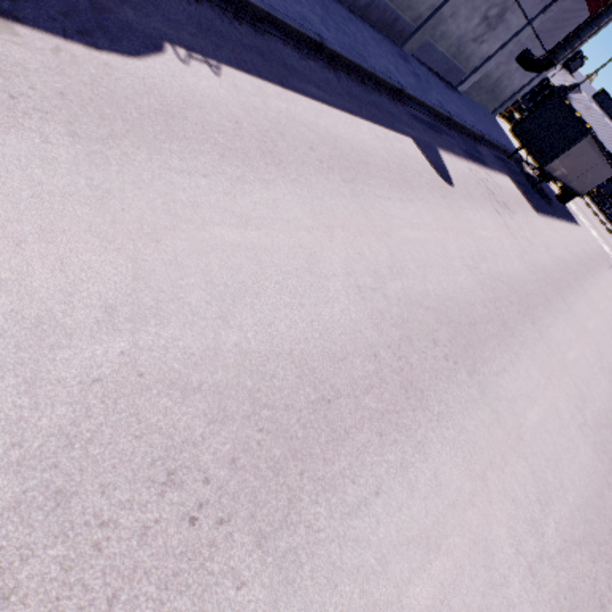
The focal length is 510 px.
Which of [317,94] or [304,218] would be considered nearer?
[304,218]

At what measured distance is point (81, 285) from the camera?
380 centimetres

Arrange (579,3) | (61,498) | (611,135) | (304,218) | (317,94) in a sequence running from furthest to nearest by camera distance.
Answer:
(611,135) > (579,3) > (317,94) > (304,218) > (61,498)

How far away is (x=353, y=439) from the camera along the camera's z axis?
510cm

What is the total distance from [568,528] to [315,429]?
15.6 ft

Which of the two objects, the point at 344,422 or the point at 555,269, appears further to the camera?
the point at 555,269

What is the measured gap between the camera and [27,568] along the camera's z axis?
2.75m

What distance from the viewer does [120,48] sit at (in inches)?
231

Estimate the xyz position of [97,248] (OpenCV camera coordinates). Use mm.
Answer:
(-1671, -481, 4076)

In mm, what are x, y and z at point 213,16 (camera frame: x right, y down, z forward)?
(-1650, -5208, 8576)

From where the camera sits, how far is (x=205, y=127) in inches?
248

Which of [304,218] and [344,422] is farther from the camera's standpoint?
[304,218]

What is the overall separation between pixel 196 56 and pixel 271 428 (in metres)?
5.67

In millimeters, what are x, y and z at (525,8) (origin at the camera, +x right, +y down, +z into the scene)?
(11349, -15387, 24490)

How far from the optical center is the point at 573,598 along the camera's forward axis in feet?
21.1

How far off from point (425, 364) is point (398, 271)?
1.76 meters

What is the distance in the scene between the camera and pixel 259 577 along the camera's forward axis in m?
3.64

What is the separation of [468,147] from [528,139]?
19.8 ft

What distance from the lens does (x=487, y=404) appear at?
773cm

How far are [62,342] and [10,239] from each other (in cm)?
85

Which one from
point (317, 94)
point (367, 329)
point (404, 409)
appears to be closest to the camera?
point (404, 409)

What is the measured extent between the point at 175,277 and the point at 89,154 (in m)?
1.40

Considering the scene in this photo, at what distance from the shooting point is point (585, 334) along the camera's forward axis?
15.6 m
